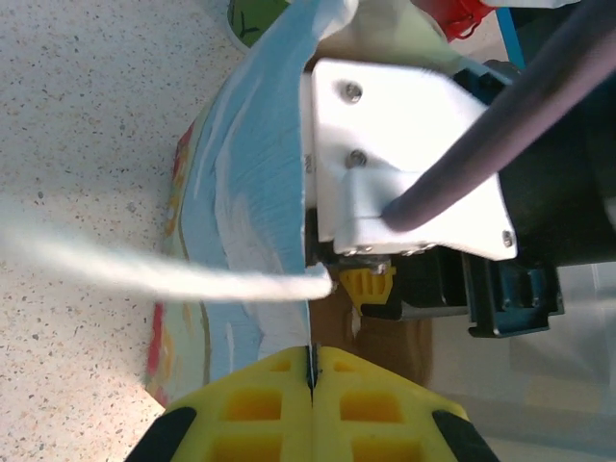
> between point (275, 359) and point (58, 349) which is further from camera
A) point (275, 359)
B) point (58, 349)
B)
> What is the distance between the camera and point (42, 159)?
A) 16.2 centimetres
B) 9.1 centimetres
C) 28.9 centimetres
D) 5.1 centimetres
C)
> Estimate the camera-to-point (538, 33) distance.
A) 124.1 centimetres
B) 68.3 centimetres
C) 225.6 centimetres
B)
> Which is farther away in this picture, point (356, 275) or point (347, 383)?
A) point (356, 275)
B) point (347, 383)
A)
